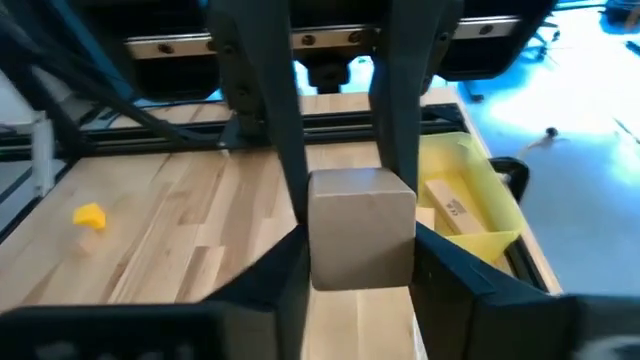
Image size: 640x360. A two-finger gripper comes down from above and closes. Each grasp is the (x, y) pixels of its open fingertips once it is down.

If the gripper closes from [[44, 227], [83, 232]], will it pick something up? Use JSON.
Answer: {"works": false, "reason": "finger_hits_object"}

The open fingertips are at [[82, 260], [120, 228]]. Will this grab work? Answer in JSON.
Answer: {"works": false, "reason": "misses"}

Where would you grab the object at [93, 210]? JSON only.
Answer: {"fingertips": [[69, 236], [111, 210]]}

